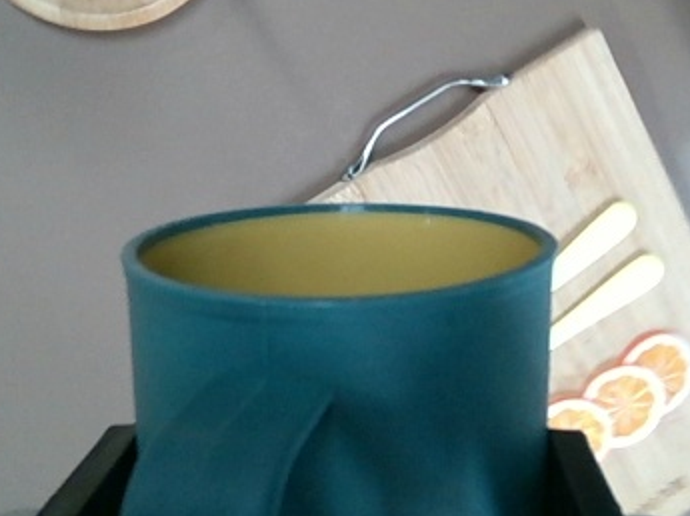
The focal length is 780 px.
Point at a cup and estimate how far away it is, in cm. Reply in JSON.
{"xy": [337, 487], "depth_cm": 11.1}
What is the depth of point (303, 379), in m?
0.108
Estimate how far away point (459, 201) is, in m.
0.459
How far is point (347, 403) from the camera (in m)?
0.109
